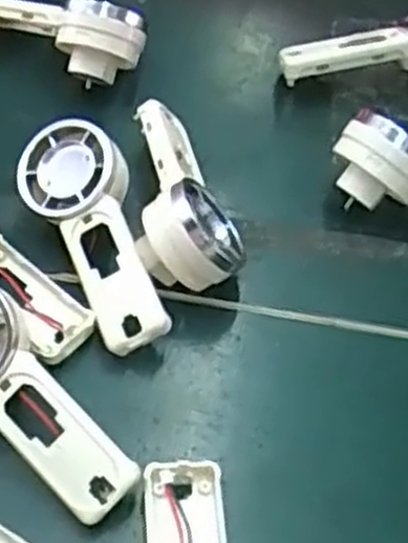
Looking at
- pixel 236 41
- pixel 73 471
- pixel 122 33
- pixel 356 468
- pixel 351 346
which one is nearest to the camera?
pixel 73 471

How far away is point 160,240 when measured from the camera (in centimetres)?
30.4

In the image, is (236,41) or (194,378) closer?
(194,378)

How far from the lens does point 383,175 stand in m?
0.331

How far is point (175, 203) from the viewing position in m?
0.307

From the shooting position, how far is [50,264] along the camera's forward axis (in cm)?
31.9

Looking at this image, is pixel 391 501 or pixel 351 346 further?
pixel 351 346

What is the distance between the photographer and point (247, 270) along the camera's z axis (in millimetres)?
330

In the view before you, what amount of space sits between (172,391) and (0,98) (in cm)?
16.6

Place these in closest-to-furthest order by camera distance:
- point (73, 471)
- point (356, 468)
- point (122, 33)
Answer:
point (73, 471) < point (356, 468) < point (122, 33)

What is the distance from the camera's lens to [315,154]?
0.370 meters

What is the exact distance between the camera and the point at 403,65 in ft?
1.283

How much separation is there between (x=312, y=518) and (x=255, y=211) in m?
0.130

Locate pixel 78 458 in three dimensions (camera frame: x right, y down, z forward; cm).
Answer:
(-4.0, 5.9, 26.3)

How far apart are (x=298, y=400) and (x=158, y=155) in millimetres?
109

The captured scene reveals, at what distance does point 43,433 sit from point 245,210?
0.134m

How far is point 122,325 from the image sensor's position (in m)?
0.299

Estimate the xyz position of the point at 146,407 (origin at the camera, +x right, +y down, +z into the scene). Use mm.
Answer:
(-20, 48, 297)

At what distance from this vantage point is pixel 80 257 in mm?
314

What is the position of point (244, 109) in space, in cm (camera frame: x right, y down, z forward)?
(1.8, -7.4, 39.0)

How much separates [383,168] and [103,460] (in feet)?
0.512

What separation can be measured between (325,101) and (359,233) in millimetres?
76

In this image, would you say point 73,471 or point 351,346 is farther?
point 351,346
